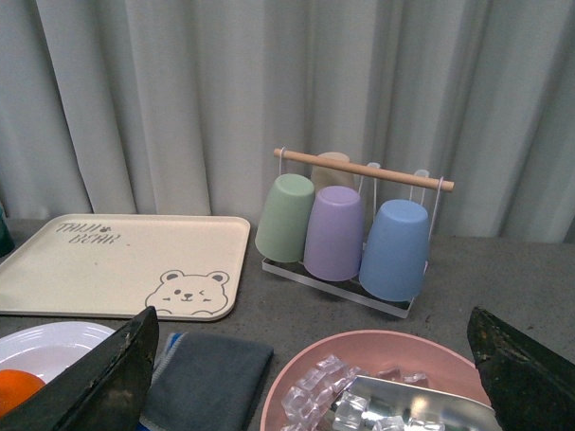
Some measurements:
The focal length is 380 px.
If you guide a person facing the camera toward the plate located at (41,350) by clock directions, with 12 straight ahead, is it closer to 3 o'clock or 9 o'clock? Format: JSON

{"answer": "3 o'clock"}

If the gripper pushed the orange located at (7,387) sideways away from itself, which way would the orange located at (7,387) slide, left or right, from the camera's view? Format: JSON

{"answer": "left"}

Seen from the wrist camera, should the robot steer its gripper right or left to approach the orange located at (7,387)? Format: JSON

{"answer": "left"}

